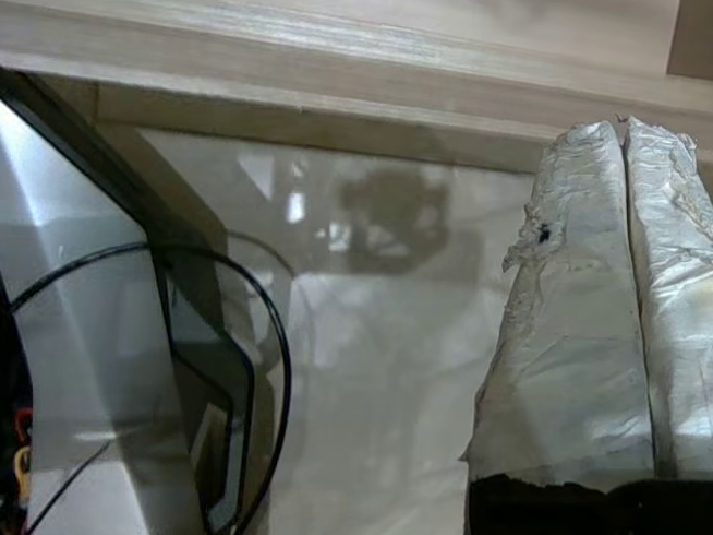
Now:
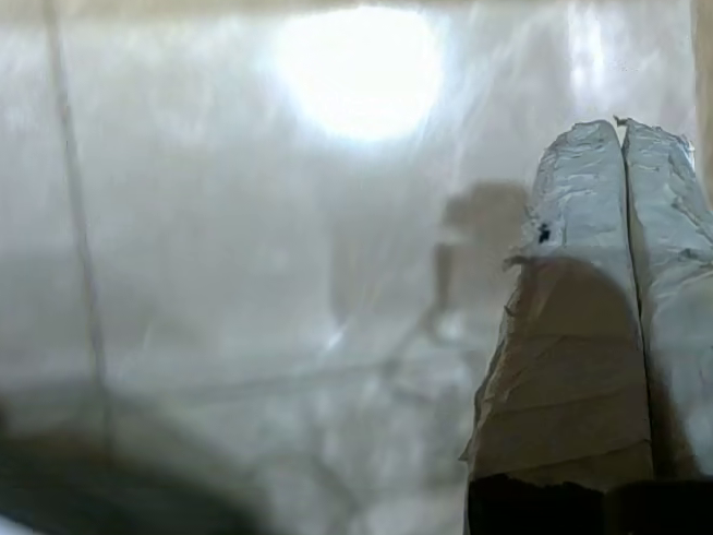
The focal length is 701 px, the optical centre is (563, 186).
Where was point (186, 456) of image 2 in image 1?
[156, 182]
